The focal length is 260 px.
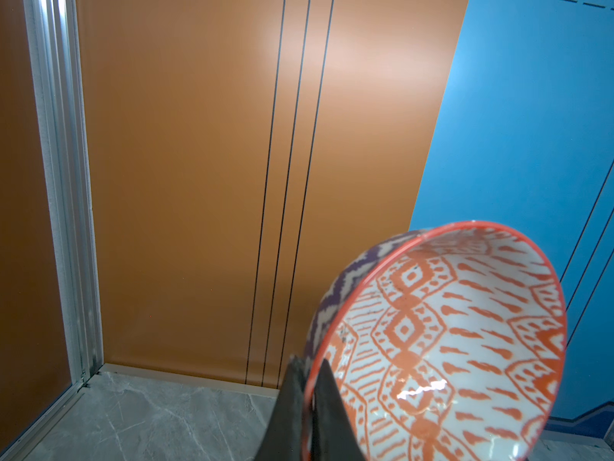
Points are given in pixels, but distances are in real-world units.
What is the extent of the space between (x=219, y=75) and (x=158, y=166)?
18.6 centimetres

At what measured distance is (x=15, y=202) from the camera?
0.391 meters

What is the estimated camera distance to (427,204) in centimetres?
47.2

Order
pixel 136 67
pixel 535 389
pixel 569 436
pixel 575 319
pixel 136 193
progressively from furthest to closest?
1. pixel 569 436
2. pixel 575 319
3. pixel 136 193
4. pixel 136 67
5. pixel 535 389

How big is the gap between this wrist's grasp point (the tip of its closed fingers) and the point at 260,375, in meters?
0.570

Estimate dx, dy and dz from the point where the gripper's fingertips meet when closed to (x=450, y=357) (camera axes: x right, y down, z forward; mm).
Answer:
(73, 11, 37)

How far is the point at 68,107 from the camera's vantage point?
1.389ft

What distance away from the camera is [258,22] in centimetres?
39.9

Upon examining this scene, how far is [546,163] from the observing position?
1.464 feet

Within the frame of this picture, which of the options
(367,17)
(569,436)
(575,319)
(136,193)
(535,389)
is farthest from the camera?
(569,436)

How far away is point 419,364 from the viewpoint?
0.440 feet

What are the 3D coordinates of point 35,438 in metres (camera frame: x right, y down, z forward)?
(-0.438, 0.314, 0.425)

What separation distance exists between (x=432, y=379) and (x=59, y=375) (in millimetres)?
704

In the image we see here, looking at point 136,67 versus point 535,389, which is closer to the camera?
point 535,389

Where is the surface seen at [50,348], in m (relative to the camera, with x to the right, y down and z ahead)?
(-0.481, 0.206, 0.490)

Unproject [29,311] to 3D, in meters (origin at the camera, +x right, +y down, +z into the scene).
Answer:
(-0.468, 0.128, 0.440)

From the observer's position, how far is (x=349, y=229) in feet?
1.607

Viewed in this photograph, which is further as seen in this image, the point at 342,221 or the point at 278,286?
the point at 278,286

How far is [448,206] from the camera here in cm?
47.2

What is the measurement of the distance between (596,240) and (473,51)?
15.98 inches

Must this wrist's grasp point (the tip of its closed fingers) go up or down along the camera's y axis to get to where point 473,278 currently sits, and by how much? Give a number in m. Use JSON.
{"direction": "up", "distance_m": 0.028}

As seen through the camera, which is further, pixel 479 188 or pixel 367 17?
pixel 479 188

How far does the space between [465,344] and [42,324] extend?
0.654 metres

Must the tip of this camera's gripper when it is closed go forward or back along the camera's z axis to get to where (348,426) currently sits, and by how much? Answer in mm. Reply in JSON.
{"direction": "back", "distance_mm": 30}

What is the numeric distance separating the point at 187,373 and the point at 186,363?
2.6 centimetres

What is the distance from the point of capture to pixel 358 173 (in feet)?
1.509

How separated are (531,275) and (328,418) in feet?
0.352
